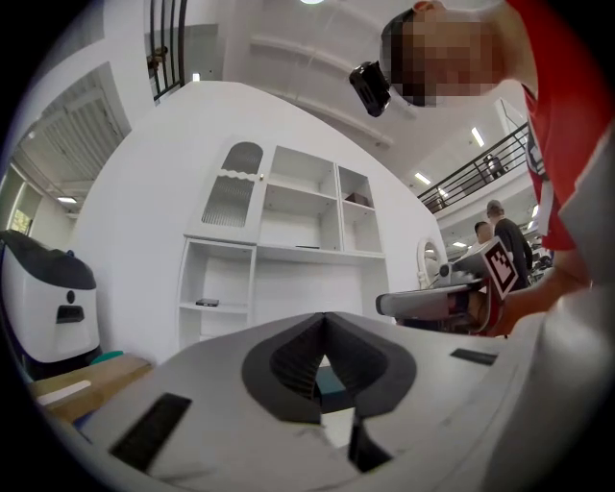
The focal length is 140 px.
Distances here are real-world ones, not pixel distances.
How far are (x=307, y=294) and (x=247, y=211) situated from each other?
539mm

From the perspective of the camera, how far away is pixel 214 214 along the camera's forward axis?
20.33 inches

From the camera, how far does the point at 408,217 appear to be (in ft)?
4.811

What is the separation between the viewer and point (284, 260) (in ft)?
2.650

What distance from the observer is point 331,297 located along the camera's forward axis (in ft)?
2.785

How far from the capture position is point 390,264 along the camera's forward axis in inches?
44.22

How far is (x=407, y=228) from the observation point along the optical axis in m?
1.391

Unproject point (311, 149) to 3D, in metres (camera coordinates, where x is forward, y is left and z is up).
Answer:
(1.204, -0.007, 0.902)

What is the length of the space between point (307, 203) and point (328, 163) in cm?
33.8

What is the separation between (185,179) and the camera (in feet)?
2.393

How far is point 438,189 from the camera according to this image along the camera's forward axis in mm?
3470

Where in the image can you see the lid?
[332, 386]

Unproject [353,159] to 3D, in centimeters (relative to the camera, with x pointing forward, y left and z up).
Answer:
(139.7, -45.4, 94.3)

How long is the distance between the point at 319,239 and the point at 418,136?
565.1 cm

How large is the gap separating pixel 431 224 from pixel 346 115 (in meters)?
4.080

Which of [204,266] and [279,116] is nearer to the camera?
[204,266]

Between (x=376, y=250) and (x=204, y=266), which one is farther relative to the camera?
(x=376, y=250)

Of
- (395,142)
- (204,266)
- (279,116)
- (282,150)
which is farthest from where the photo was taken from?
(395,142)
